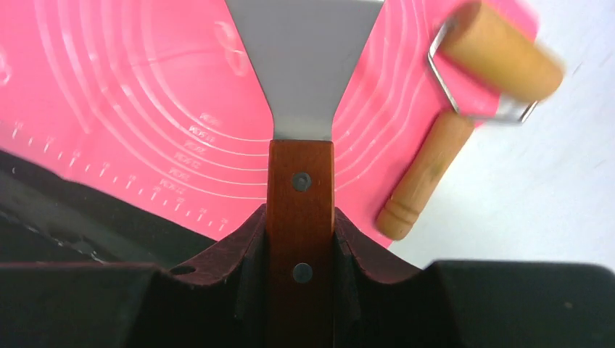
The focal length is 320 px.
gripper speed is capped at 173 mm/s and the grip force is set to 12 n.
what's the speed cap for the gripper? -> the gripper speed is capped at 173 mm/s.
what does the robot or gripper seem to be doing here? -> it seems to be holding a flat metal tool with a wooden handle over a pink mat.
Okay, how far behind the surface at x=348, y=68 does the surface at x=56, y=232 sit? -> 11.8 cm
Roughly how far is the surface at x=573, y=72 from the scraper seen at x=304, y=65 in the actual scene? -> 30.5 cm
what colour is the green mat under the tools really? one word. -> pink
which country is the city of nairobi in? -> nairobi is in kenya.
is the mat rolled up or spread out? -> the mat is spread out flat.
